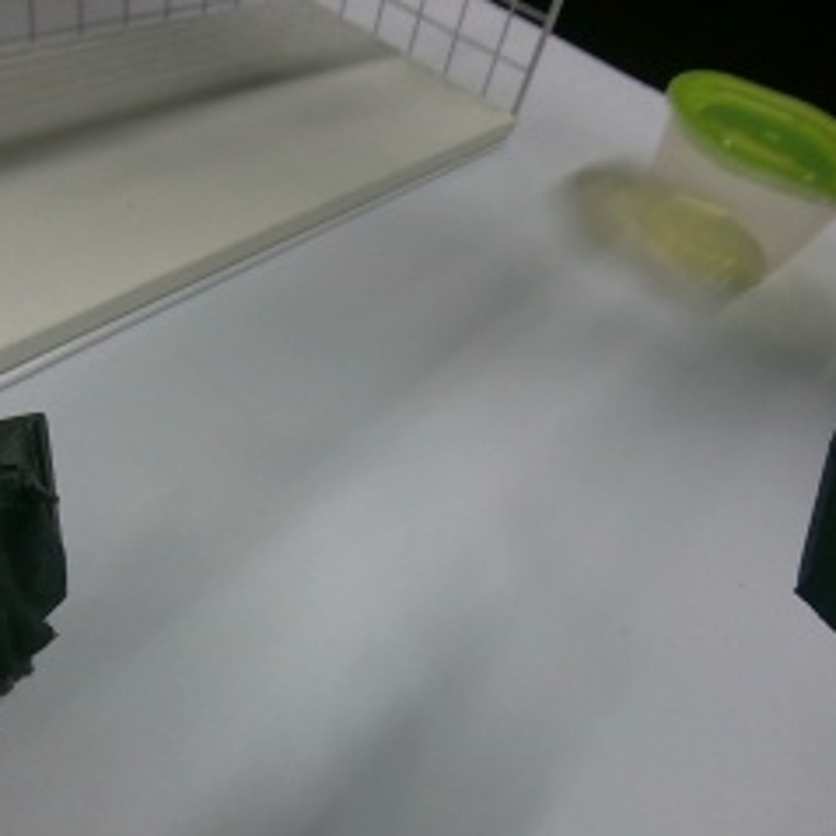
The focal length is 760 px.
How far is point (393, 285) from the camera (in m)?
0.301
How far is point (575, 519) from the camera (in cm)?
24.0
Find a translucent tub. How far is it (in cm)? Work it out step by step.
Position in the image: (736, 211)
Endpoints: (659, 154), (833, 217)
Apparent span = √((833 − 659)² + (217 − 154)²) = 185 px
Physical span ≈ 8.0 cm
Depth = focal length × physical span / apparent span = 760 × 8.0 / 185 = 32.9 cm
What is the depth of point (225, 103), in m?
0.337
